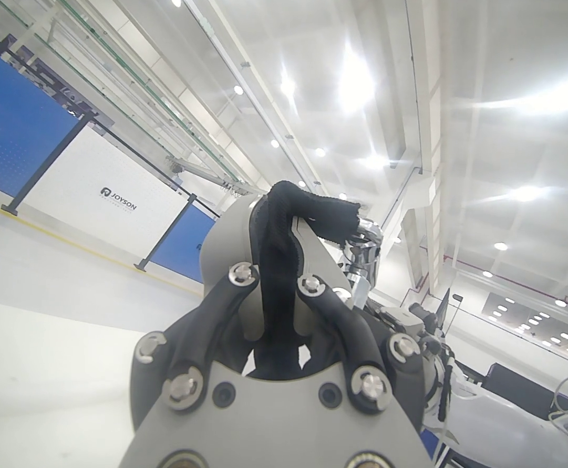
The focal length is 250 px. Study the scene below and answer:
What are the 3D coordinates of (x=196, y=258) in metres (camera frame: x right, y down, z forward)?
(-1.258, 0.348, 3.620)

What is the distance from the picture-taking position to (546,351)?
478.2cm

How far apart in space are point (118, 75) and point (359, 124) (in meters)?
4.855

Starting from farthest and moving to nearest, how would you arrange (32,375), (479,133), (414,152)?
1. (414,152)
2. (479,133)
3. (32,375)

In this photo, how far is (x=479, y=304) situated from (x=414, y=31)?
20.213 feet

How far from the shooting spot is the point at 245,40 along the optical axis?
12.290ft

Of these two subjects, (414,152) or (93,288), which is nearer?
(93,288)

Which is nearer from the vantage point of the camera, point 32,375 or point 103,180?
point 32,375

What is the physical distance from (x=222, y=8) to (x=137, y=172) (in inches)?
112.54

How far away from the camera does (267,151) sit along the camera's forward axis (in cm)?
581.7

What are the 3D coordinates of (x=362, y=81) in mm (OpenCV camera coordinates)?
(1100, -2127, 3362)

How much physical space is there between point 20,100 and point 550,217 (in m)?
6.483

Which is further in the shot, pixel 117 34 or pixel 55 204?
pixel 117 34

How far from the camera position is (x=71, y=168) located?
2345mm

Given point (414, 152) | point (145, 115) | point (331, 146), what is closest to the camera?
point (414, 152)

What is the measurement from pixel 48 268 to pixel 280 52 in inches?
155.56

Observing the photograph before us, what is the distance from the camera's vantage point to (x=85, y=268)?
2.237 m

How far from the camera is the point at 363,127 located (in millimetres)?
3979

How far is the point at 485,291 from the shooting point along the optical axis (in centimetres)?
594.4

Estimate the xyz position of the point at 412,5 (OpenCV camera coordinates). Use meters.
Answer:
(1.255, -2.215, 2.210)

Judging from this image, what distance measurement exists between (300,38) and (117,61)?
3.718m

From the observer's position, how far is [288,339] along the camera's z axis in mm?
107

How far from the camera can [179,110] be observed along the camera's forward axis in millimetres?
5429
